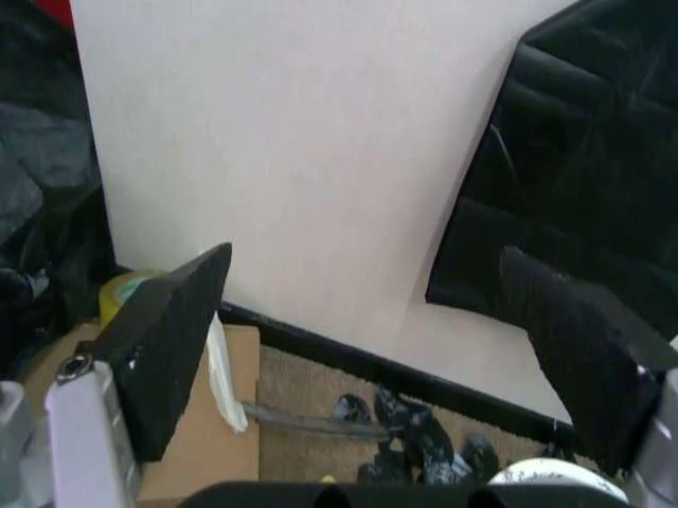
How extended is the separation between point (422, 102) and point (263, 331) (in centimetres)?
36.0

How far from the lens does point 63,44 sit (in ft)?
1.427

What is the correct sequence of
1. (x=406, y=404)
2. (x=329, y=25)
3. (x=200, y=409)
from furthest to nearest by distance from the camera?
(x=406, y=404) > (x=200, y=409) > (x=329, y=25)

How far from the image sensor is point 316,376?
0.577 m

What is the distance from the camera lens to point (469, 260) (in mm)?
412

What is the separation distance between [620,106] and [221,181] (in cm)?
42.5

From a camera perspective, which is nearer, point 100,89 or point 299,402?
point 100,89

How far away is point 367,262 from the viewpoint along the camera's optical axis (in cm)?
47.0

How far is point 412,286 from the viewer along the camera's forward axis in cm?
48.5

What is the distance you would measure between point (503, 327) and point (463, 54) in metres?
0.307

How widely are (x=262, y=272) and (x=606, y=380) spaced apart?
1.487ft

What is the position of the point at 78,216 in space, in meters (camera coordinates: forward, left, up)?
(0.434, 0.327, 0.035)

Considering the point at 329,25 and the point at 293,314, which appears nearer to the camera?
the point at 329,25

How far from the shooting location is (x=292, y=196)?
0.432 m

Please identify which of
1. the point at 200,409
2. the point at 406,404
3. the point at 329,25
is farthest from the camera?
the point at 406,404

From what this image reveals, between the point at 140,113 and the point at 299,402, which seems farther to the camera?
the point at 299,402

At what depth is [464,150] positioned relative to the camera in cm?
38.2

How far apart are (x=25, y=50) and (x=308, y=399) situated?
499 millimetres

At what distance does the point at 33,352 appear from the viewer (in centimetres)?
39.9

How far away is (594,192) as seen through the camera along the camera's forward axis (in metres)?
0.359

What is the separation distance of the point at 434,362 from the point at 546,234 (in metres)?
0.236

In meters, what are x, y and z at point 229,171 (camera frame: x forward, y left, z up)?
(0.424, 0.132, 0.075)

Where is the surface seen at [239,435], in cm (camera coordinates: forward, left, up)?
(44.1, 12.4, -17.6)
